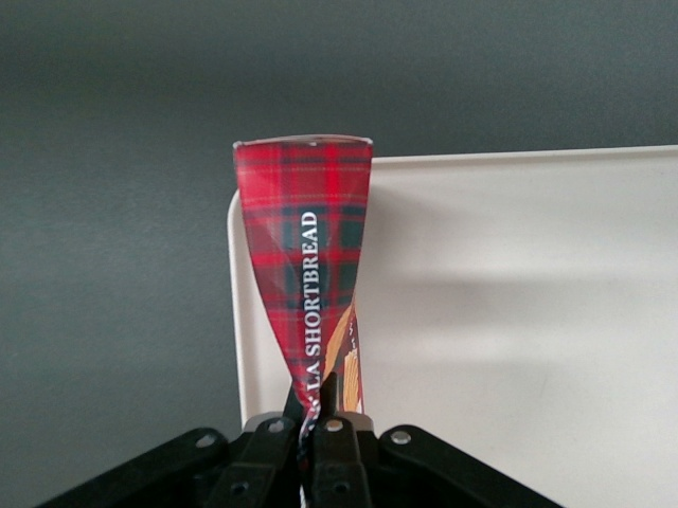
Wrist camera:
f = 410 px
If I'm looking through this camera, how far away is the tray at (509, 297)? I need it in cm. about 25.6 centimetres
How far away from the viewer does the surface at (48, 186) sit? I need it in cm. about 23.8 centimetres
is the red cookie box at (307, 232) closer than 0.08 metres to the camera no
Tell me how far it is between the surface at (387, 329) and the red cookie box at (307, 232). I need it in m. about 0.147 metres
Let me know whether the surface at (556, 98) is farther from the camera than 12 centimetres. yes
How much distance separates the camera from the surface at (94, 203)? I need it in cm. about 24.0 centimetres
